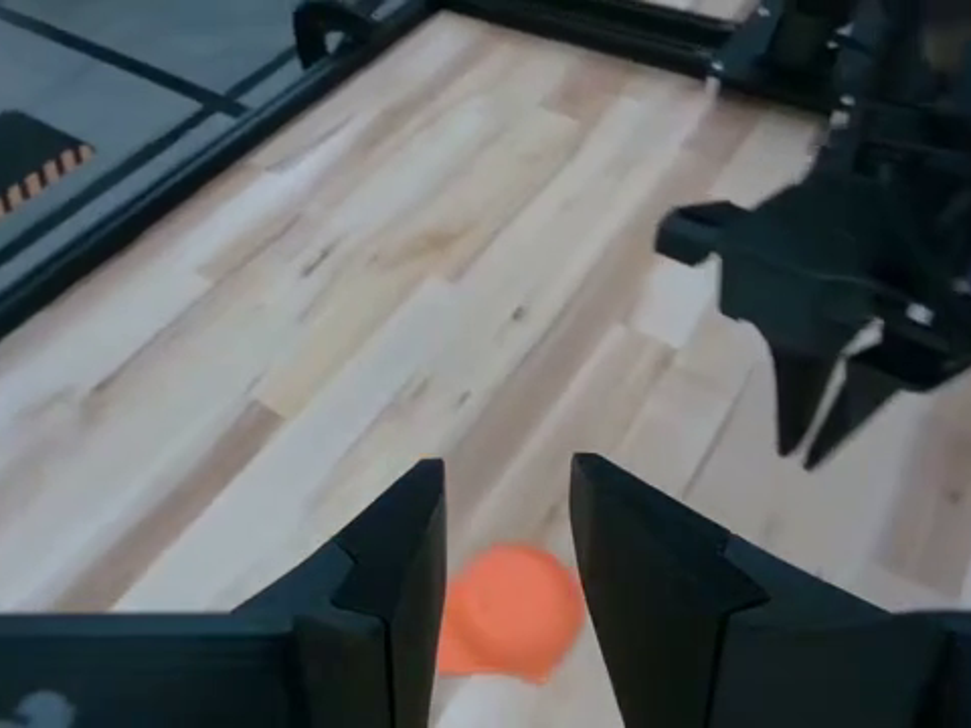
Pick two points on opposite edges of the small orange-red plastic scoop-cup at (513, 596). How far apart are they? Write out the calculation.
True size ≈ 6.0 cm
Endpoints: (507, 674), (518, 547)
Apparent size = √((518 − 507)² + (674 − 547)²) = 127 px
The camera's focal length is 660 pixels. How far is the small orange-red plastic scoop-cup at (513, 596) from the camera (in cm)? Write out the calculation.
Distance from the camera = focal length × true size / apparent size = 660 × 6.0 / 127 = 31.2 cm
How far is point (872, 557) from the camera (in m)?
0.33
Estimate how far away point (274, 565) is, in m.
0.36
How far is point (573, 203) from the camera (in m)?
0.51
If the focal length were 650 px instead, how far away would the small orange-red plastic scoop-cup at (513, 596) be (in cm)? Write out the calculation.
Distance from the camera = focal length × true size / apparent size = 650 × 6.0 / 127 = 30.7 cm
